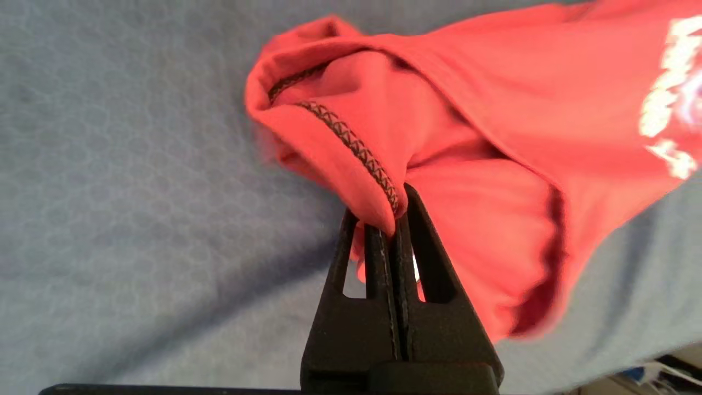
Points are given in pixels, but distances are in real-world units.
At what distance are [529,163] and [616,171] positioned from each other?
61mm

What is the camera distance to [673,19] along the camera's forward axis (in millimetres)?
181

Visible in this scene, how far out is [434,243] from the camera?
97mm

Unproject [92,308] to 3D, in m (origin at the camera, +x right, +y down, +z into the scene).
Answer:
(-0.092, 0.038, 0.127)

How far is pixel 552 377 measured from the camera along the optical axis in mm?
269

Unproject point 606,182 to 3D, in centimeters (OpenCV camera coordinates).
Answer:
(12.9, -1.0, 17.9)

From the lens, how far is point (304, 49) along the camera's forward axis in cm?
12.4

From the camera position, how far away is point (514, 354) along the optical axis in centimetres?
23.7

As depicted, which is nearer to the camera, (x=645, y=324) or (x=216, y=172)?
(x=216, y=172)

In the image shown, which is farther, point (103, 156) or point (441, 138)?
point (441, 138)

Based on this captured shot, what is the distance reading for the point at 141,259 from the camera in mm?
131

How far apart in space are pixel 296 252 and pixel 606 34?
0.18 meters

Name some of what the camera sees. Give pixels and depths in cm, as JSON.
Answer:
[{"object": "garment", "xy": [493, 110], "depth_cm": 15.4}]

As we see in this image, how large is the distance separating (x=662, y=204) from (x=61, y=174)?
13.73 inches

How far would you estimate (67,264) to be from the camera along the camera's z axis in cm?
12.2

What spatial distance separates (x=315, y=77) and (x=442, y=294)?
8.8 cm

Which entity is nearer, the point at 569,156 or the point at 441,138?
the point at 441,138

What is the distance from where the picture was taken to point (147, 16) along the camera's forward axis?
0.404 feet
